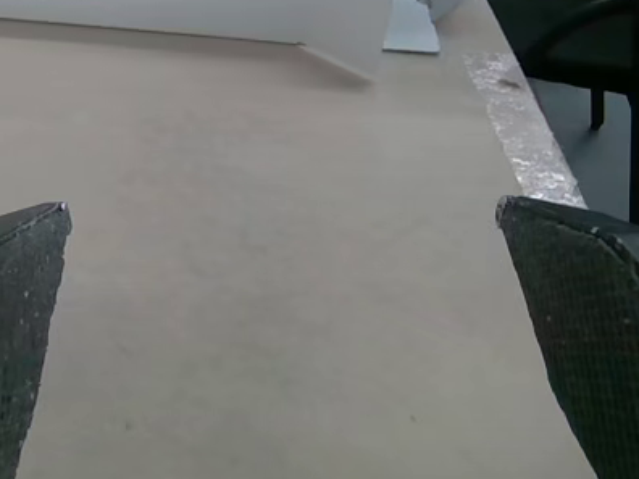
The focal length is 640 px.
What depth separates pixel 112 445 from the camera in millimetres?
182

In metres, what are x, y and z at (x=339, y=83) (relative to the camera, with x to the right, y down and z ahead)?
(0.011, -0.087, 0.347)

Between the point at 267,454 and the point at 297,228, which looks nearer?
the point at 267,454

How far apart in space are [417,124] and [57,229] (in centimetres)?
25.6

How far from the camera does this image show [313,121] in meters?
0.315

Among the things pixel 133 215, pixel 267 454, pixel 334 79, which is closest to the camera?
pixel 267 454

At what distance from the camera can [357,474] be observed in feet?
0.614

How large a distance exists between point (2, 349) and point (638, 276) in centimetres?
7.2

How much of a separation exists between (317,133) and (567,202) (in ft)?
0.385

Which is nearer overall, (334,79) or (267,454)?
(267,454)

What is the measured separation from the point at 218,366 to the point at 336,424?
0.041 metres

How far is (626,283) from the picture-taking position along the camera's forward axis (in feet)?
0.243

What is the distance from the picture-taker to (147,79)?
32.5cm

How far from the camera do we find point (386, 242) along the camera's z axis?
10.14 inches

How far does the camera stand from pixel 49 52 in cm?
33.2

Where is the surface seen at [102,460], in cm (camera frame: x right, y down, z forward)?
(-6.1, 6.2, 17.8)

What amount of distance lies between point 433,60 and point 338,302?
20.4 centimetres

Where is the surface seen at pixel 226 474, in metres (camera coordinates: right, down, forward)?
(-0.026, 0.066, 0.182)

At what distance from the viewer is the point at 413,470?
0.190 metres

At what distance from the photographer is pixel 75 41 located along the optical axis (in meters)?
0.344

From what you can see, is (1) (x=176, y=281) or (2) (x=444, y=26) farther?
(2) (x=444, y=26)

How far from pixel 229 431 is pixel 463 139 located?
194 mm

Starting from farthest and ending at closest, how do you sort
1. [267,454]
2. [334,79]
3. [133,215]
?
1. [334,79]
2. [133,215]
3. [267,454]
